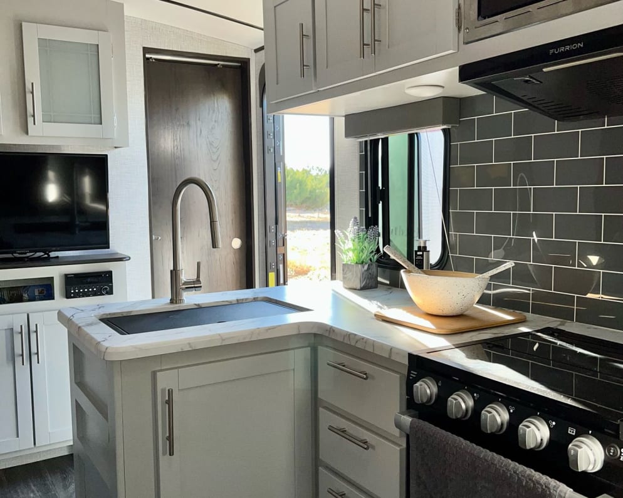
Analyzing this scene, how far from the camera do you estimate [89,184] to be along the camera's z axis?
11.3 ft

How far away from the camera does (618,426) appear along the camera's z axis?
3.68 ft

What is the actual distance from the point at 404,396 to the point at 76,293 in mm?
2181

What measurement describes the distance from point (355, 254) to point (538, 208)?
34.2 inches

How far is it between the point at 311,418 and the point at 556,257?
3.29 ft

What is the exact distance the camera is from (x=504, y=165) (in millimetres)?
2127

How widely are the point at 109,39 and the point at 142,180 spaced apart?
866mm

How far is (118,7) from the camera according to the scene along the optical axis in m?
3.36

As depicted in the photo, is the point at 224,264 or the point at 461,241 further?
the point at 224,264

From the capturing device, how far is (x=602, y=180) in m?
1.81

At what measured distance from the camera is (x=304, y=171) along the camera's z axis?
428 centimetres

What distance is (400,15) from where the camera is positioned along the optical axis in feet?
6.04

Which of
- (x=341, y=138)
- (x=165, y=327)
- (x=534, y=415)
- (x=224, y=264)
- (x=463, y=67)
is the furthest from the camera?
(x=224, y=264)

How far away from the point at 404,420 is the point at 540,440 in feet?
1.34

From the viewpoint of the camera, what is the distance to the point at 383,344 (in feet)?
5.60

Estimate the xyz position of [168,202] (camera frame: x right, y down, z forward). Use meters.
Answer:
(-0.94, -0.31, 3.91)

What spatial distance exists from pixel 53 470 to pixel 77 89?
2.04 m

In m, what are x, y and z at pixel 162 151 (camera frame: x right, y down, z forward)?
(-0.98, -0.64, 3.90)

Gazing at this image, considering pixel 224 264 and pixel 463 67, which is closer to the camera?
pixel 463 67

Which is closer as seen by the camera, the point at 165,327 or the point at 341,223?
the point at 165,327

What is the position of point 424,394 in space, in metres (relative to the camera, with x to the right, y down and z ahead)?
(0.29, 0.38, 1.54)

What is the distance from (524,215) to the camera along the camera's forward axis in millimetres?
2072

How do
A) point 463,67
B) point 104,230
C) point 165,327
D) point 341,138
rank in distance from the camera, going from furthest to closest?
point 104,230, point 341,138, point 165,327, point 463,67
